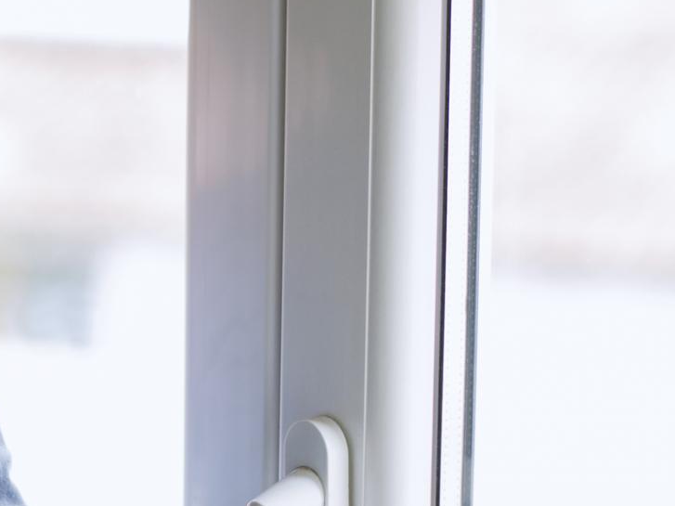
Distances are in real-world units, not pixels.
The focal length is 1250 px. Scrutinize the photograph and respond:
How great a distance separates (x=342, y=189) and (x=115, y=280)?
223mm

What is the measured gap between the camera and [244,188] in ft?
2.70

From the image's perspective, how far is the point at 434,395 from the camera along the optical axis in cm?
83

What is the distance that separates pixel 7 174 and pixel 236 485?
1.01 feet

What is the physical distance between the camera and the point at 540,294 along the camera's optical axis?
814 mm

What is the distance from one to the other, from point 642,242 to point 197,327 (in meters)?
0.29

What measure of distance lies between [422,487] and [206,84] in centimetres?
30

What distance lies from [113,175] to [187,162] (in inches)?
3.4

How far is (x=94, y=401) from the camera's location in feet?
3.10

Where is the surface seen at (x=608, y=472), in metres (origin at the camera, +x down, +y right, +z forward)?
(0.13, 0.16, 0.81)

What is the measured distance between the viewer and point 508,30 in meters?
0.80

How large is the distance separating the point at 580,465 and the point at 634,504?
0.04 metres

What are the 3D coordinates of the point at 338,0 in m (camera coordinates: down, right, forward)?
(-0.16, 0.00, 0.78)

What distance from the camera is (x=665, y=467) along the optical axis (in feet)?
2.60

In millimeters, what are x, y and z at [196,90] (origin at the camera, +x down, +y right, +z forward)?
(-109, -94, 829)

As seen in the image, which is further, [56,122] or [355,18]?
[56,122]

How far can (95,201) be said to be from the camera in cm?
93

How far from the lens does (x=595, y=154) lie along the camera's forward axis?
79 centimetres

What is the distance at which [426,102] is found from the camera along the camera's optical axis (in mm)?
799
